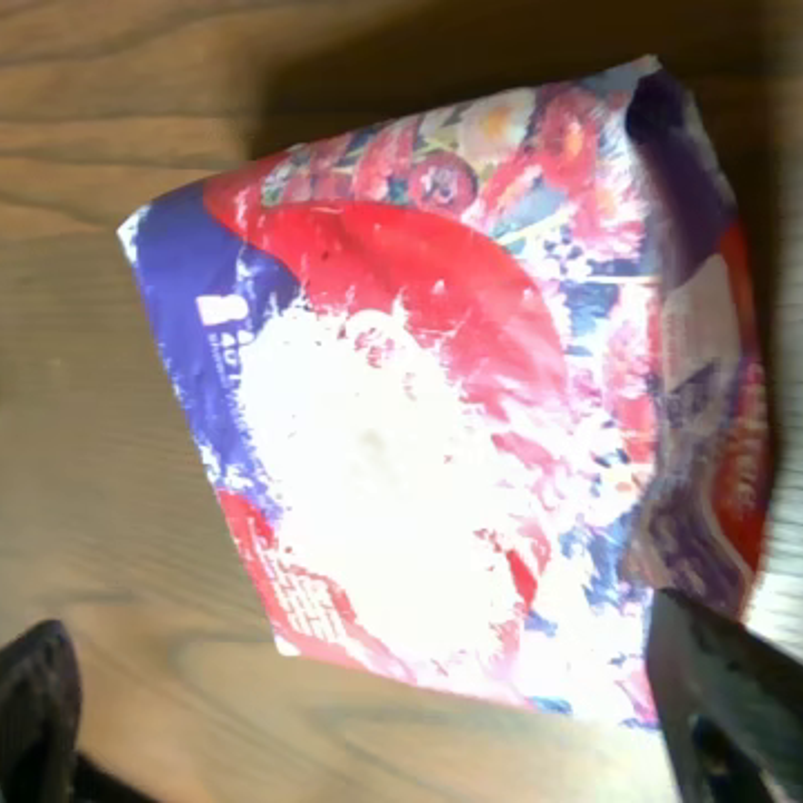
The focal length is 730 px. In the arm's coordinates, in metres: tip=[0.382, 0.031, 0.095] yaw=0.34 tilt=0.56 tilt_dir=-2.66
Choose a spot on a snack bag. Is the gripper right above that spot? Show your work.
Snack bag: pixel (480, 380)
Where the gripper would land: (488, 474)
Gap right in the picture ≈ -0.004 m
Gap up in the picture ≈ 0.018 m
Picture right, in the arm's axes = (cos(yaw), sin(yaw)) = (cos(0.34), sin(0.34)) = (0.943, 0.333)
Picture up, in the arm's axes = (-sin(yaw), cos(yaw)) = (-0.333, 0.943)
Move = gap right * picture right + gap up * picture up = -0.004 * (0.943, 0.333) + 0.018 * (-0.333, 0.943) = (-0.010, 0.016) m
Goal = tip + move = (0.382, 0.031) + (-0.010, 0.016) = (0.372, 0.047) m
Length of the move = sqrt((-0.010)^2 + 0.016^2) = 0.019 m
Lined up (within 0.02 m)? 0.019 < 0.02, so yes
